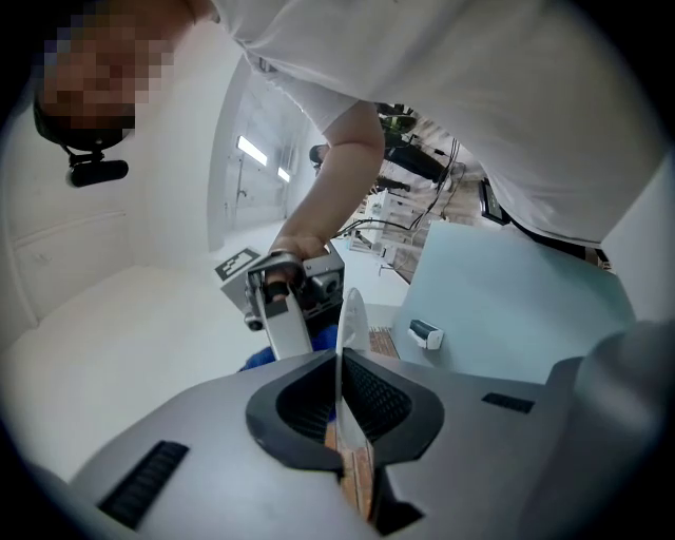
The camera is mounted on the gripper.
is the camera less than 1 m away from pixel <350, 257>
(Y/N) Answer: N
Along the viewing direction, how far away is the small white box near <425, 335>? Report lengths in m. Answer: 0.589
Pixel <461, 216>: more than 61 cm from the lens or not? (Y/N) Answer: Y
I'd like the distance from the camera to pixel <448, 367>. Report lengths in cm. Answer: 50.7
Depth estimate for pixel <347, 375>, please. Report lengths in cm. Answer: 9.3
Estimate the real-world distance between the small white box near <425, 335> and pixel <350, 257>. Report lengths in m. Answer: 1.558
